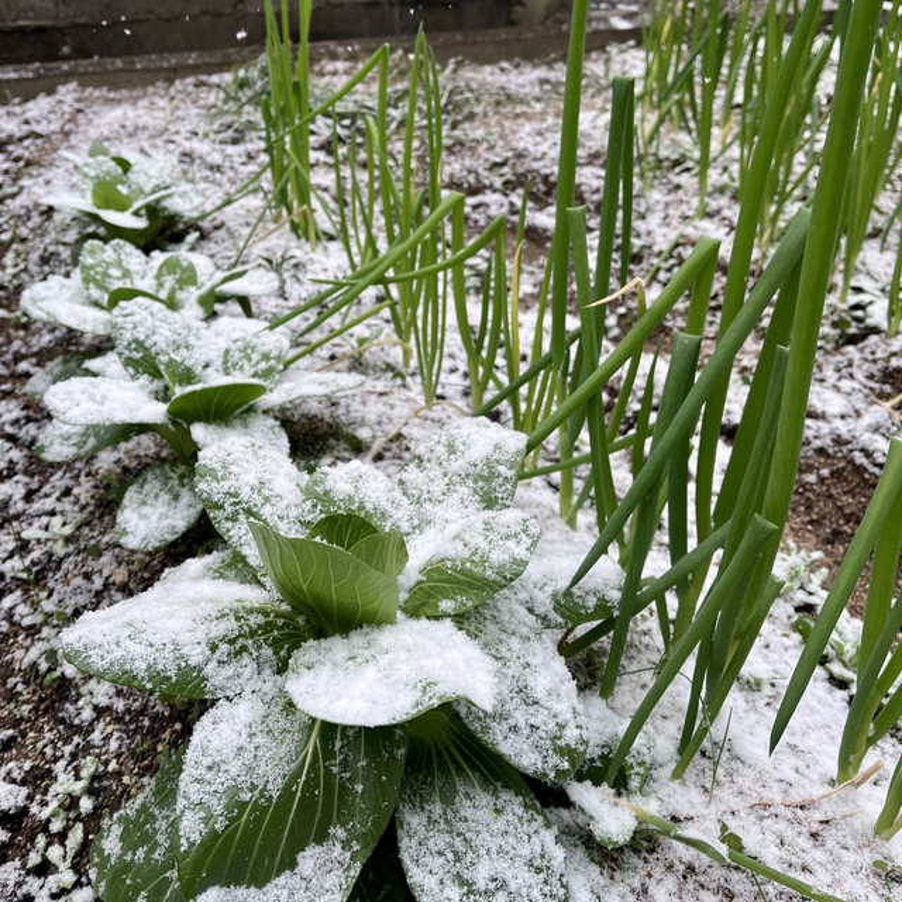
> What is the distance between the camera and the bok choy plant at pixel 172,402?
roughly 28.1 in
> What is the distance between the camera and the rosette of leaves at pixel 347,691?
roughly 20.0 in
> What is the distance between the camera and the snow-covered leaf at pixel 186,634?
roughly 21.8 in
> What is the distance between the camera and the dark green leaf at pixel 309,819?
roughly 20.8 in
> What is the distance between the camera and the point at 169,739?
roughly 25.1 in
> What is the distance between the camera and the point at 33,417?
roughly 35.9 in
